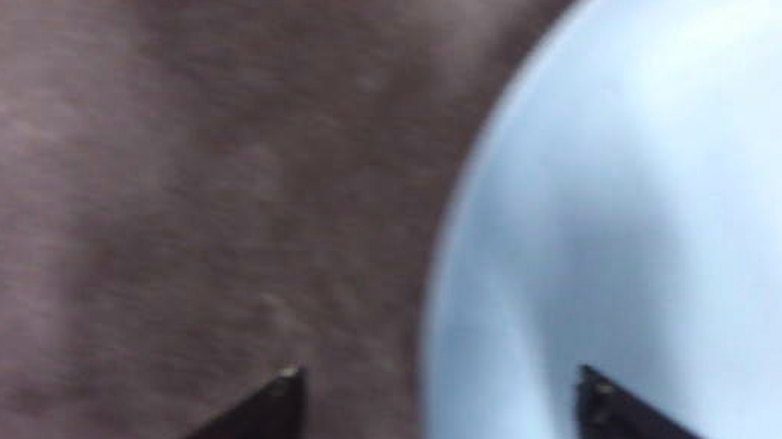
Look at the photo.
Q: Should the hand be moved left or right to match up with the plate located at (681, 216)?
A: right
Q: Estimate how much forward motion is left before the fingertips draw level with the plate. I need it in mm. Digits only.
A: 31
